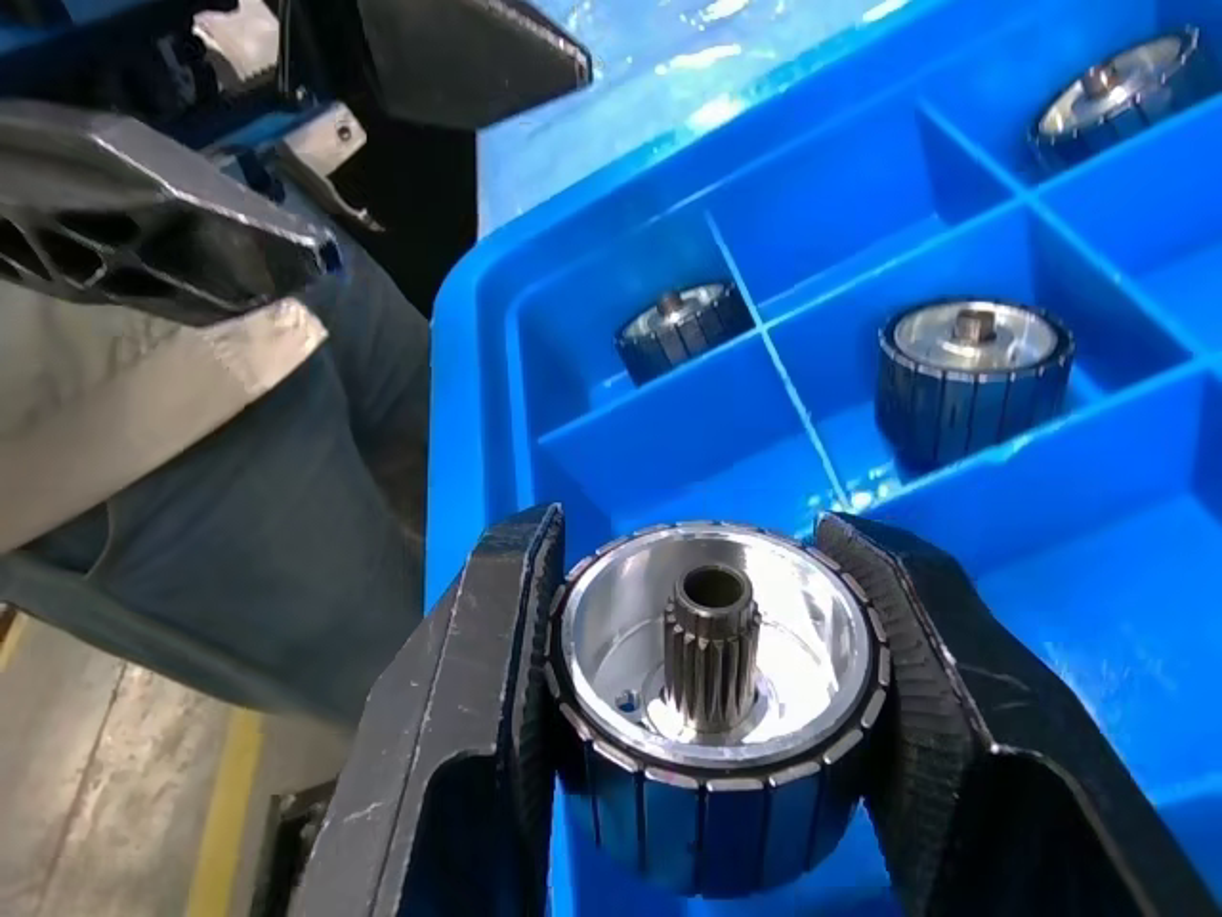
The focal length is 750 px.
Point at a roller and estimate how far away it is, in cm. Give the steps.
Location: (716, 717)
Edge pixels: (558, 709), (881, 709)
Apparent size = 881 - 558 = 323 px
Physical size ≈ 3.0 cm
Depth = focal length · physical size / apparent size = 750 · 3.0 / 323 = 7.0 cm
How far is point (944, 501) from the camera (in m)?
0.127
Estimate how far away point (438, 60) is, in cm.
13.0
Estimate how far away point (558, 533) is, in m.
0.091
